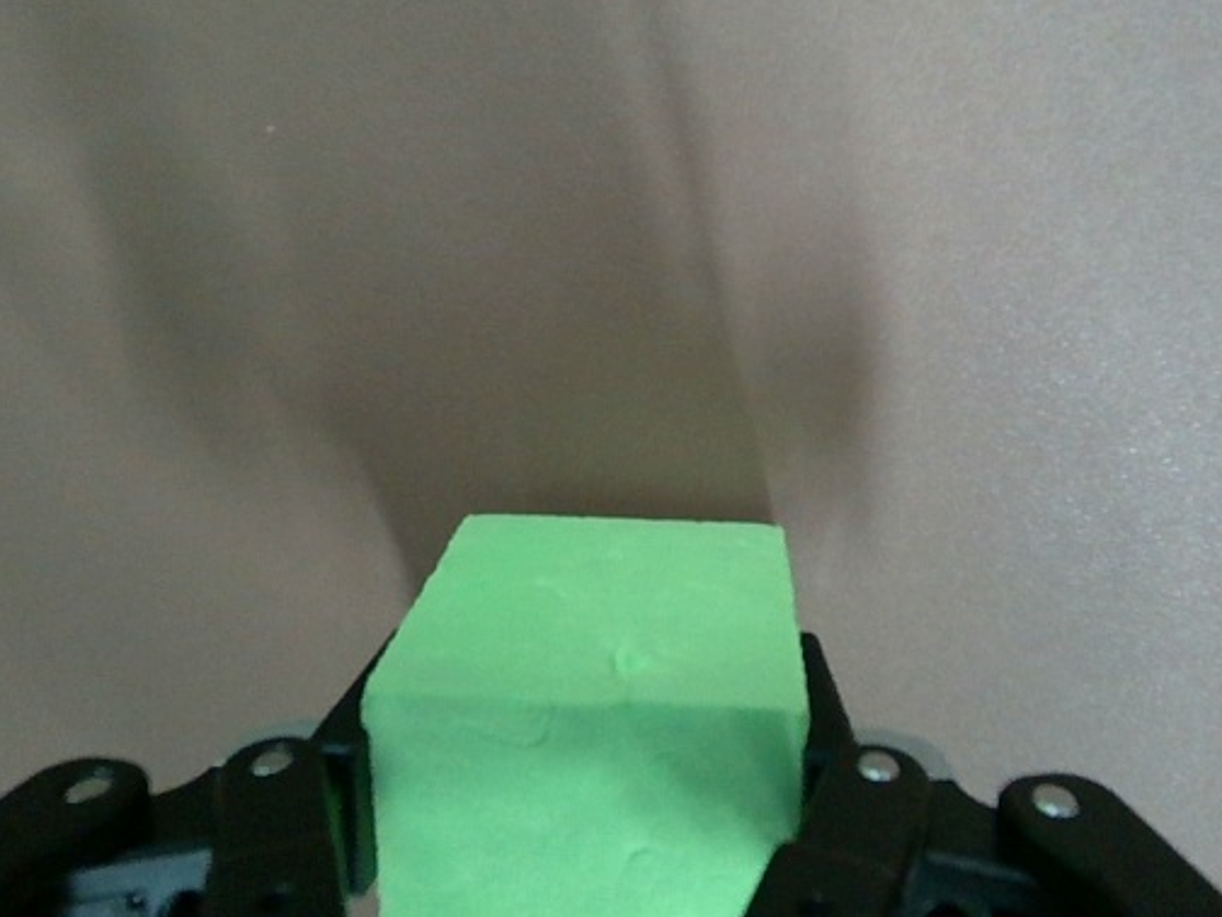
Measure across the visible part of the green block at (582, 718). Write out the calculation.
Physical span ≈ 5.7 cm
Edge pixels: (362, 718), (808, 718)
Span in the image = 808 - 362 = 446 px
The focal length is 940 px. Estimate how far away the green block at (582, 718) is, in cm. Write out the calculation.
Distance from the camera = focal length × physical span / span in the image = 940 × 5.7 / 446 = 12.0 cm
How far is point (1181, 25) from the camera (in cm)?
14.6
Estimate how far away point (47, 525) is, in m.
0.211
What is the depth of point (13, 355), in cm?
20.2
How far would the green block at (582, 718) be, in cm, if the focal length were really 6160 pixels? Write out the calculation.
Distance from the camera = focal length × physical span / span in the image = 6160 × 5.7 / 446 = 78.7 cm
